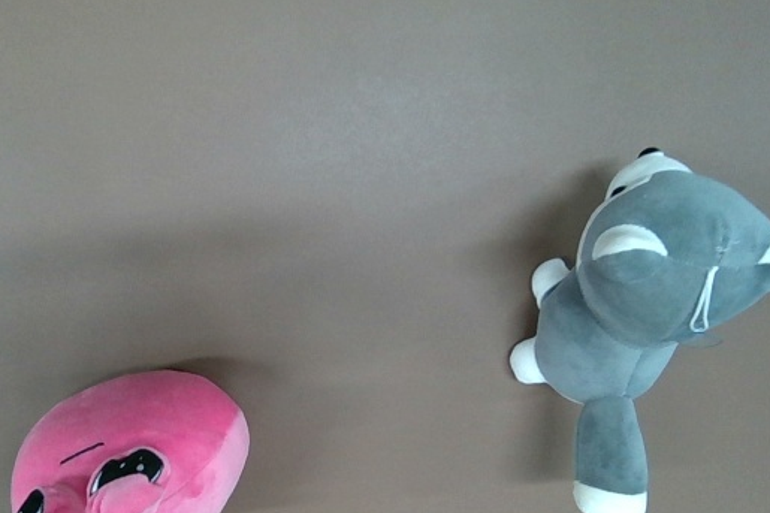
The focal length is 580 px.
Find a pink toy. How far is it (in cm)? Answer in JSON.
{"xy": [135, 461], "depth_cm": 36.6}
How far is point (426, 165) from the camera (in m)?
0.477
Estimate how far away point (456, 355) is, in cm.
51.9
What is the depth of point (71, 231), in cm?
48.6
